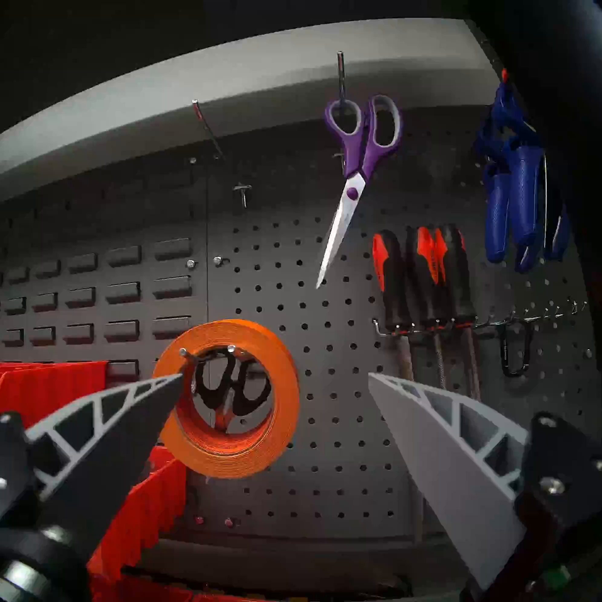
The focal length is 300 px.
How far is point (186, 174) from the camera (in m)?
0.39
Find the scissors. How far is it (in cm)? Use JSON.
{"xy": [363, 151], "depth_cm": 26.0}
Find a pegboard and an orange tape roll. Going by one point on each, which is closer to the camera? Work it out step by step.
Pegboard: at (341, 483), depth ~ 29.1 cm
Orange tape roll: at (212, 452), depth ~ 21.0 cm
Depths: 21.0 < 29.1
Closer to the camera: orange tape roll
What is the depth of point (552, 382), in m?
0.27
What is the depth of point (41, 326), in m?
0.40
